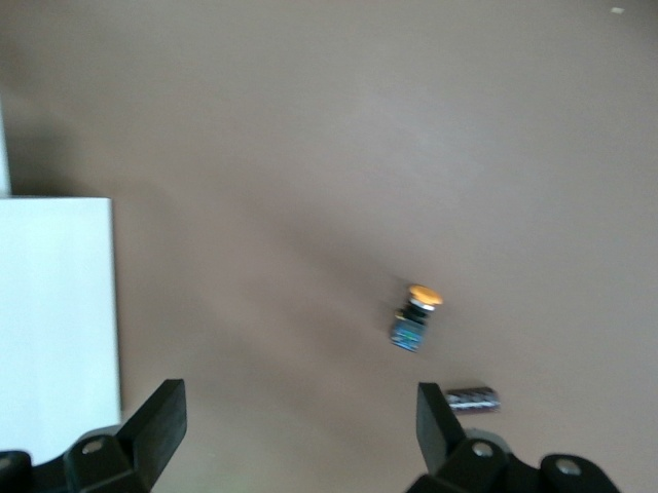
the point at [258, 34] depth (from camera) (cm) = 50.4
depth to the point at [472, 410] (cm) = 51.8
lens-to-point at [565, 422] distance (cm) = 52.8
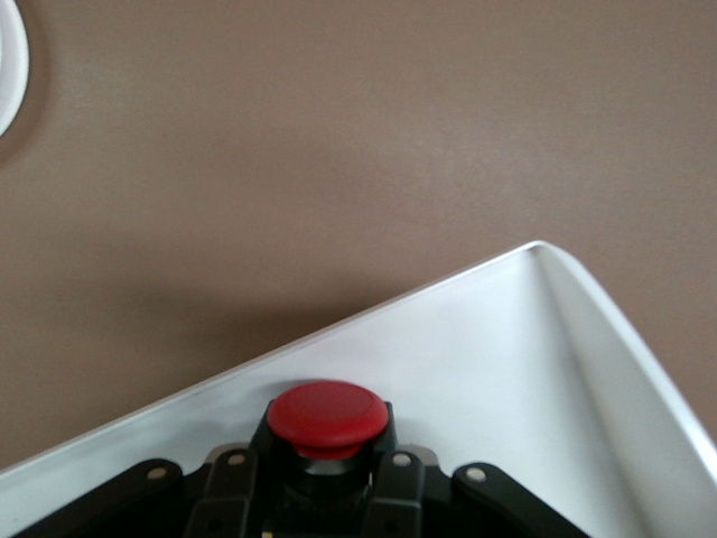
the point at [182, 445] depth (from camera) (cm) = 15.8
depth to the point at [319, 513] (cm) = 12.4
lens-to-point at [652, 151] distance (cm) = 30.7
